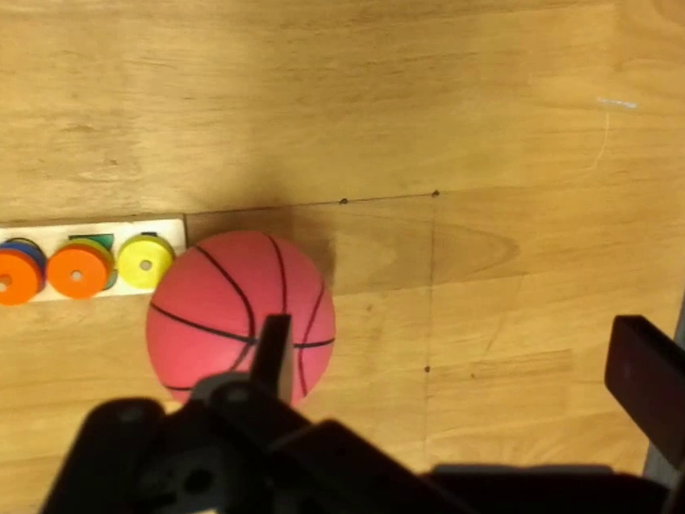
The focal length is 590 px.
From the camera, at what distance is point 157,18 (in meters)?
0.354

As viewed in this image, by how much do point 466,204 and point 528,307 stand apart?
0.112m

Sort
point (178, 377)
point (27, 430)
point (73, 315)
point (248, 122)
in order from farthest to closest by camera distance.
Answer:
point (27, 430) > point (73, 315) > point (248, 122) > point (178, 377)

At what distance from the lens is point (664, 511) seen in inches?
3.04

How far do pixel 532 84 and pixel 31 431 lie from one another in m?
0.450

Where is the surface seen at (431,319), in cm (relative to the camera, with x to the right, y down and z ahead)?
(7.2, 5.0, 47.9)

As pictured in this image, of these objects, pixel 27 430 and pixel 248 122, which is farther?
pixel 27 430

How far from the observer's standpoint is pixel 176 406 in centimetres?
46.5

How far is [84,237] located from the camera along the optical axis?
392mm

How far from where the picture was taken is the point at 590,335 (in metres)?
0.515

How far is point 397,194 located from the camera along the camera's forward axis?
42.9cm

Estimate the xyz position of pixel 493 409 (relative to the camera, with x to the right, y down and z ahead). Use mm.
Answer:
(135, 136, 530)

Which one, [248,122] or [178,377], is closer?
[178,377]

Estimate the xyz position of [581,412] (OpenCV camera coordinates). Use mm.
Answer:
(221, 144, 549)

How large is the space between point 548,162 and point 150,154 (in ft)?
0.930

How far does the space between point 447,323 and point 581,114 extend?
18.8cm

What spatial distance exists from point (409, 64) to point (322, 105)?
64 mm

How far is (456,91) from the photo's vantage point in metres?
0.406

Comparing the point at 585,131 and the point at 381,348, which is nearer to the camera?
the point at 585,131

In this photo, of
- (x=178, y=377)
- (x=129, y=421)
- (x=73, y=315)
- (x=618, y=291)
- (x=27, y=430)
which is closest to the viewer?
(x=129, y=421)

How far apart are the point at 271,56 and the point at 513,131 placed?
0.179 metres

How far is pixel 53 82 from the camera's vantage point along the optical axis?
358mm

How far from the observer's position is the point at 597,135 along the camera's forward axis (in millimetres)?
438
